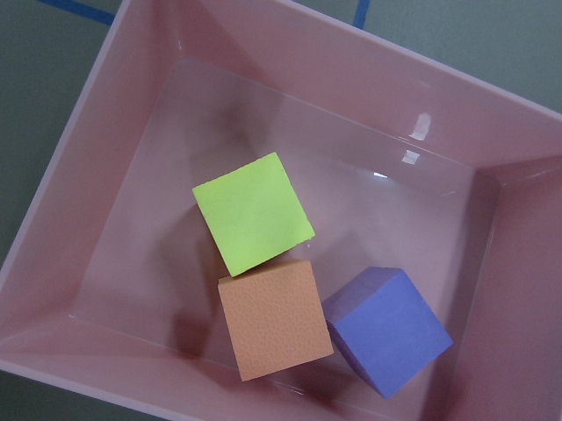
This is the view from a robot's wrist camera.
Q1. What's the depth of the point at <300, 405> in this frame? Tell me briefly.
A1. Maybe 11.2 inches.

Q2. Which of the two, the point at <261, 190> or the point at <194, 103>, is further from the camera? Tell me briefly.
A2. The point at <194, 103>.

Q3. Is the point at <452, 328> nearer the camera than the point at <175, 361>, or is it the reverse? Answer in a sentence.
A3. That's the point at <175, 361>.

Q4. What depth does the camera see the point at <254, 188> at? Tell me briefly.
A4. 10.5 inches from the camera.

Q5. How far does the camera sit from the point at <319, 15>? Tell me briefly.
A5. 9.7 inches, roughly.

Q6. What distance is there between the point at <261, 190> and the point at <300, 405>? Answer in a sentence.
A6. That's roughly 6.0 inches.

